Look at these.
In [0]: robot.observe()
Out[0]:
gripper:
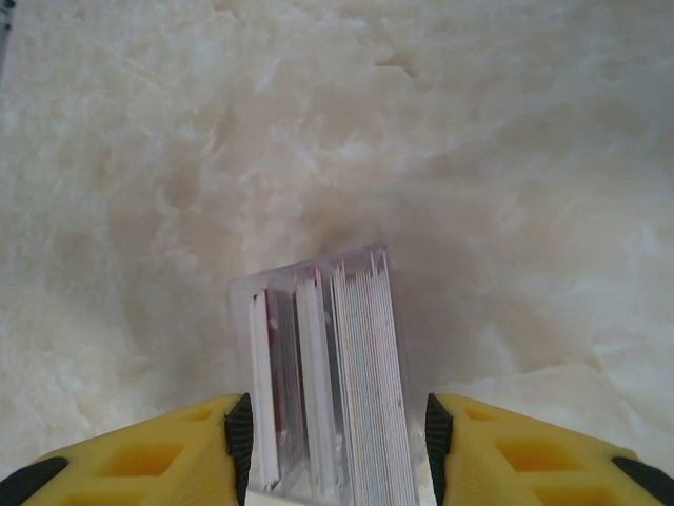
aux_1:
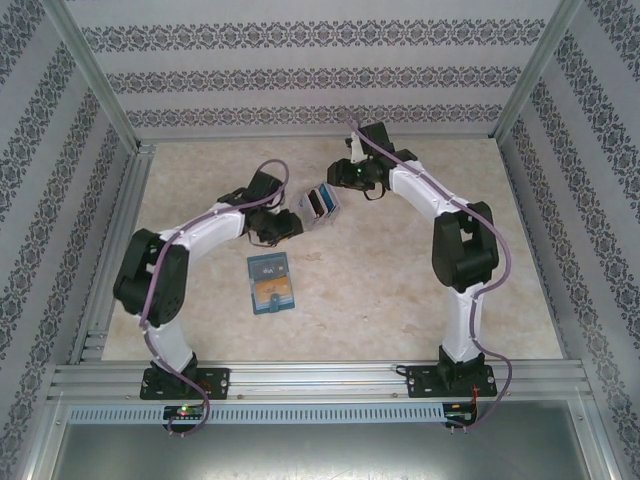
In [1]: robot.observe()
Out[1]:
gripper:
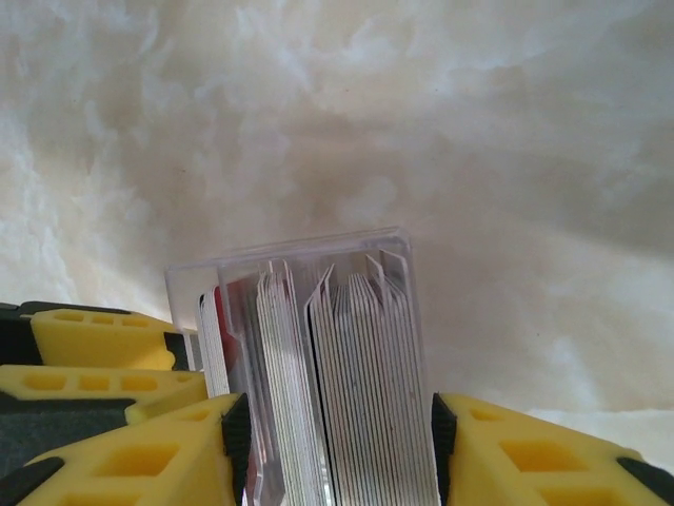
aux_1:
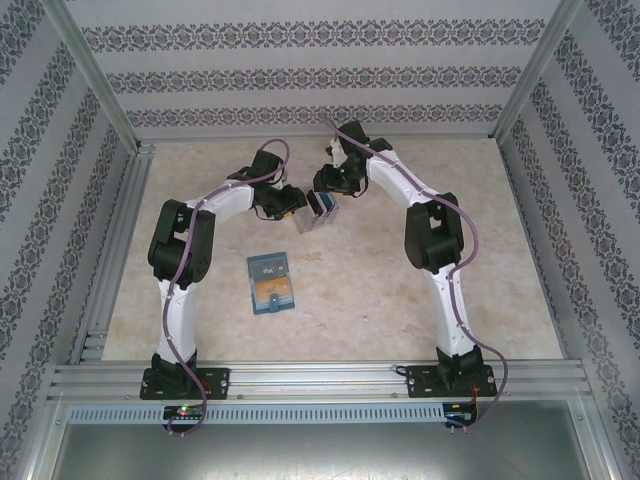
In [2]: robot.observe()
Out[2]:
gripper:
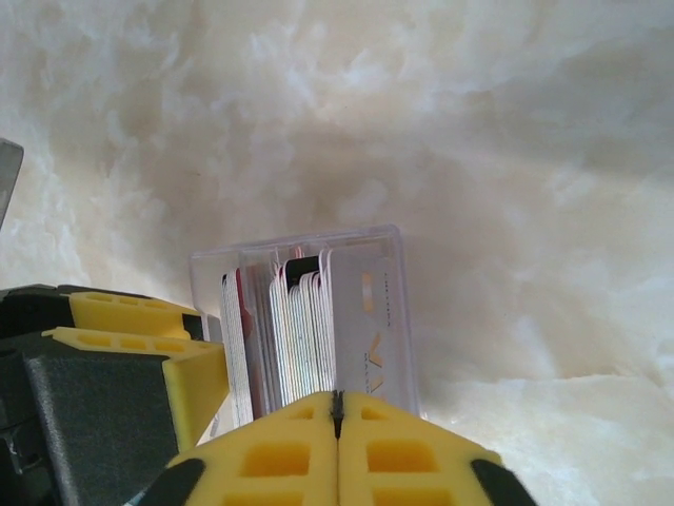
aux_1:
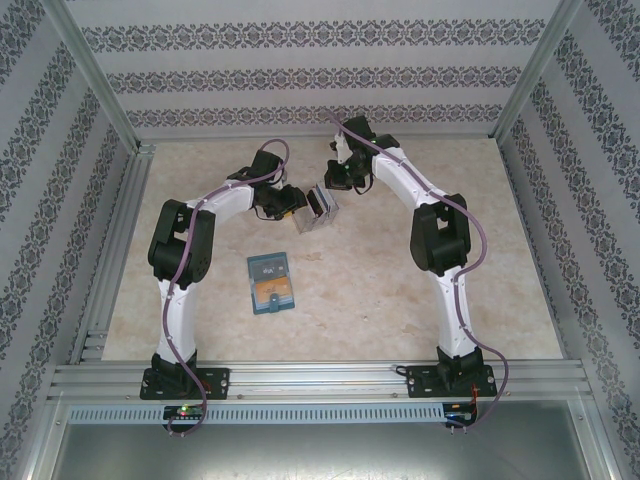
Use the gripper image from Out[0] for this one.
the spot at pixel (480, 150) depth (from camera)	0.208 metres
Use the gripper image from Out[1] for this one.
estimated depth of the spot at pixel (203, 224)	0.202 metres
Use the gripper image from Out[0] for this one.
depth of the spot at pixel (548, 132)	0.193 metres
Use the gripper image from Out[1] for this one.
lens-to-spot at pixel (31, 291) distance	0.284 metres
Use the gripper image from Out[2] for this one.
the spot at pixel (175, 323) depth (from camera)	0.191 metres
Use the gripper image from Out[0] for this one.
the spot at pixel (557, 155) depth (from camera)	0.190 metres
